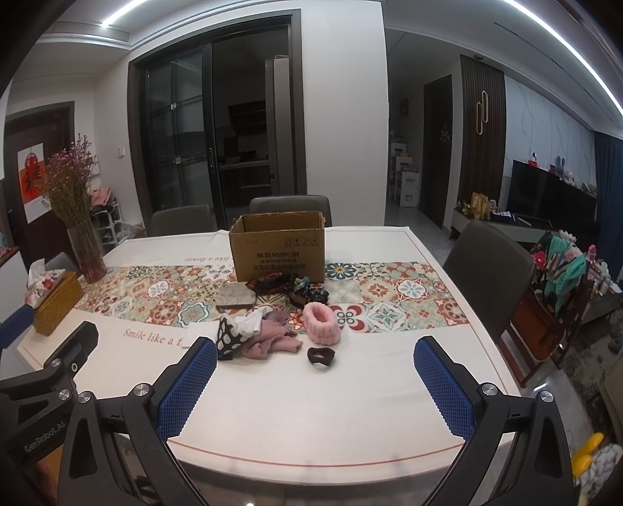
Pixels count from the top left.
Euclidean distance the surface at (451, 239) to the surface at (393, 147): 2.1m
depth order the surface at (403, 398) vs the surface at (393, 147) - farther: the surface at (393, 147)
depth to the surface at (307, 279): 0.5m
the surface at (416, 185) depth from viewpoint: 3.5m
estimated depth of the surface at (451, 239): 2.6m
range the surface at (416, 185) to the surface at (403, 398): 3.8m
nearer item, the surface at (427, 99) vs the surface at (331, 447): the surface at (331, 447)
